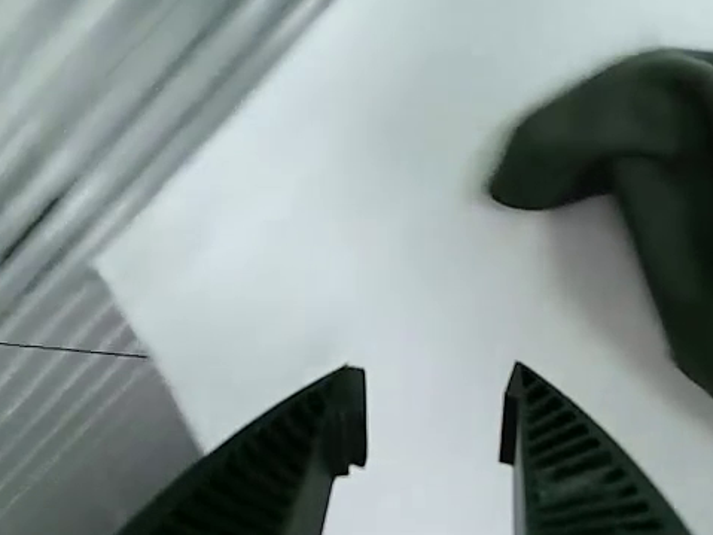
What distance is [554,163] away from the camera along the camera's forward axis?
0.22 m

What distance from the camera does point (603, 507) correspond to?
3.47 inches

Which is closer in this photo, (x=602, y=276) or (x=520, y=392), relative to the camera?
(x=520, y=392)

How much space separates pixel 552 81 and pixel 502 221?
51 mm

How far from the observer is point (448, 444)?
21.7cm

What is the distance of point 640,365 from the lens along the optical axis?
198 millimetres

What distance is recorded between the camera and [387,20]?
0.27 meters

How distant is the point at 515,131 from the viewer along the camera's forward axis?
0.23 m

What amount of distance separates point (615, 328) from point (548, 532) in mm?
133

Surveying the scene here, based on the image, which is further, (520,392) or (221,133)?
(221,133)

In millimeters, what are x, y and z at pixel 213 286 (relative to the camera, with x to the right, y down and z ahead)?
(-57, 8, 275)

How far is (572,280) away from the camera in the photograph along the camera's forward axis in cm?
21.2

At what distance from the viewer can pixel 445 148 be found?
0.24 m

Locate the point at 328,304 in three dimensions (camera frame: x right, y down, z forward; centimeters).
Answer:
(-1.0, 1.4, 24.9)

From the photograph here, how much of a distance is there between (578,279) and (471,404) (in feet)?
0.18

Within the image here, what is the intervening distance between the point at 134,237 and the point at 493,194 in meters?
0.16

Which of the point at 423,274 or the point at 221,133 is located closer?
the point at 423,274
